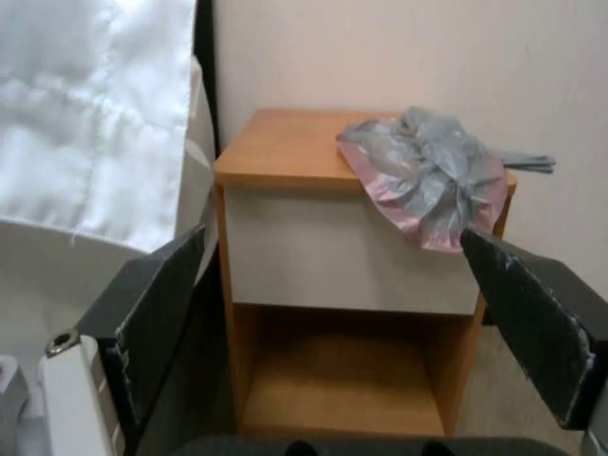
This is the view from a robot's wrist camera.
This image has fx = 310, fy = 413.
With the bag at (431, 171) set to zero depth, the table at (284, 149) sits at 93 mm.
Of the point at (218, 361) and the point at (9, 248), the camera is farther from the point at (218, 361).
Measured from the camera, the point at (303, 176) is 383 mm away.
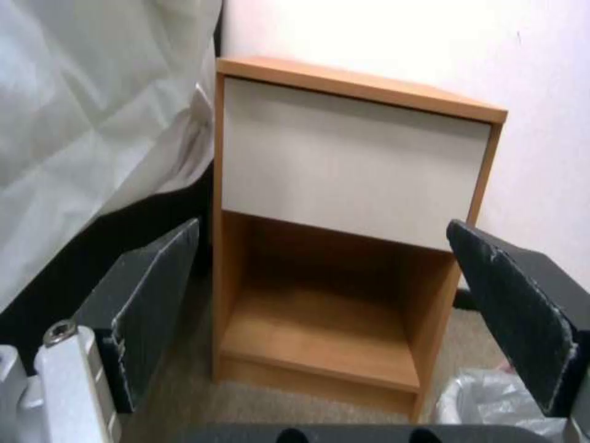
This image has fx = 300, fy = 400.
With the low open shelf at (320, 335) set to zero depth, the point at (355, 275) sits at 168 mm.
Of the point at (332, 383) and the point at (16, 176), the camera is farther from the point at (332, 383).
Measured from the camera, the point at (65, 238) is 189 mm away.
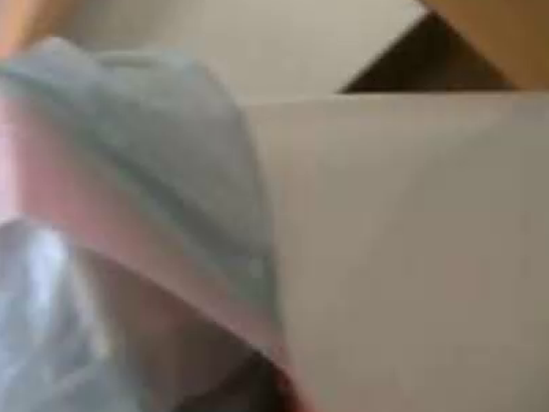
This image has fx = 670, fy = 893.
Measured from the camera, the point at (325, 26) is 383 mm away.
